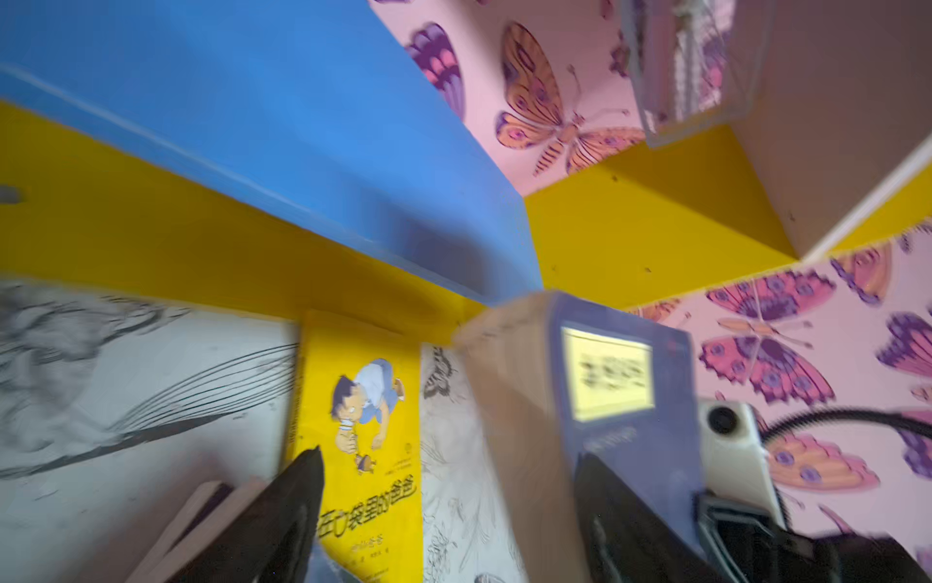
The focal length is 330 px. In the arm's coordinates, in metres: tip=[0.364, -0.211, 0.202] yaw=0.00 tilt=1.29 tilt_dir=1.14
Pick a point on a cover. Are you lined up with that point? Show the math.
Cover: pixel (605, 373)
Spot straight below the gripper: (157, 499)
Gap right in the image ≈ 0.046 m
Gap up in the image ≈ 0.032 m
Image right, in the arm's axes = (cos(yaw), sin(yaw)) = (cos(0.00), sin(0.00)) = (1.000, 0.000)
Image up, in the arm's axes = (-sin(yaw), cos(yaw)) = (0.000, 1.000)
Move = gap right · image right + gap up · image up = 0.046 · (1.000, 0.000) + 0.032 · (0.000, 1.000) = (0.046, 0.032) m
Target = tip + move = (0.364, -0.211) + (0.046, 0.032) = (0.410, -0.179) m
Length of the move = √(0.046² + 0.032²) = 0.056 m
Lined up (within 0.02 m)? 0.056 ≥ 0.02, so no
